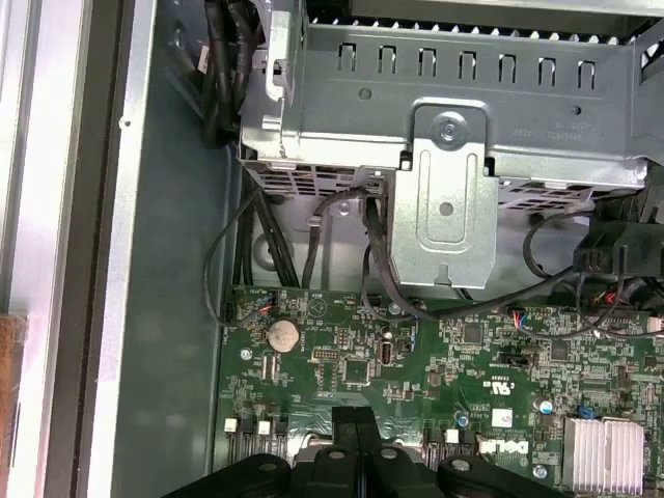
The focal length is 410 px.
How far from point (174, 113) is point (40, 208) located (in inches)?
7.17

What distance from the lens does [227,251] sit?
0.26 metres

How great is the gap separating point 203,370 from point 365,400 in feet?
0.34

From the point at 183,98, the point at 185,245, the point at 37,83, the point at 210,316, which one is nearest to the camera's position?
the point at 183,98

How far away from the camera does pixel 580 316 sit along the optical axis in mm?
268

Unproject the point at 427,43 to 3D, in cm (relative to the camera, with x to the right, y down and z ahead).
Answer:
(4.5, -9.6, 18.6)

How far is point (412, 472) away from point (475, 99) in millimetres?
160

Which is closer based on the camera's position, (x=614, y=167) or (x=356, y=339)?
(x=614, y=167)

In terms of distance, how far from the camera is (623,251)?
19.4 cm

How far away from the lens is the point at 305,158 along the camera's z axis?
19.0 centimetres

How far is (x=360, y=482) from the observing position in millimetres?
106

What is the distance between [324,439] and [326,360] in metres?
0.05

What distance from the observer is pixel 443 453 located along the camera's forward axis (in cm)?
25.9

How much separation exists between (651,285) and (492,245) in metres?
0.15

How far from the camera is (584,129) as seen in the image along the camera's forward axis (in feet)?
0.62

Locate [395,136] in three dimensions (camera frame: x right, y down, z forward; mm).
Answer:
(30, -54, 189)

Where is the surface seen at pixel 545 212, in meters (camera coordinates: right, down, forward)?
(0.138, -0.026, 0.263)

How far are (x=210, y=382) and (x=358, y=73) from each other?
0.20 m

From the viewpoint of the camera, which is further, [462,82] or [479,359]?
[479,359]

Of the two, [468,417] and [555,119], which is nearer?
[555,119]

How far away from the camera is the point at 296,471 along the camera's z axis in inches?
3.95

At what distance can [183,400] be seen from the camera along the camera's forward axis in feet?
0.69

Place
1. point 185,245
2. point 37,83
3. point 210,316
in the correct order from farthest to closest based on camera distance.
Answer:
point 37,83, point 210,316, point 185,245
